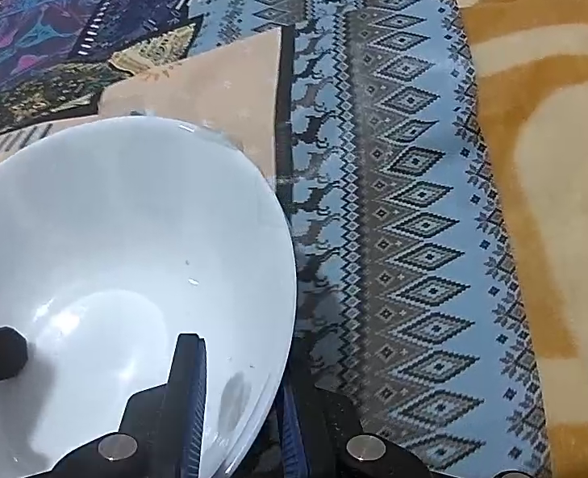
- What is the depth value of pixel [566, 134] in centimetres? Leave out the unit.
= 16.1
- Who's closer to the camera, pixel [52, 78] or pixel [502, 23]?
= pixel [502, 23]
- From this vantage point, how far off is pixel [400, 165] in centimetres? Leave out the unit.
= 19.2
- Where along the depth axis is pixel [227, 186], counting from the camera in centimetres? Leave out the unit.
= 14.2
- Depth estimate for pixel [192, 214], please. (Unit: centimetres) Leave out the unit.
= 15.6
- For this image, determine the depth of pixel [188, 142]. (Unit: centimetres) Leave out the unit.
= 14.9
- Not the pixel distance, the real one: how far is pixel [400, 165] from pixel [502, 23] in centimetres? Leave out the unit.
= 8.6
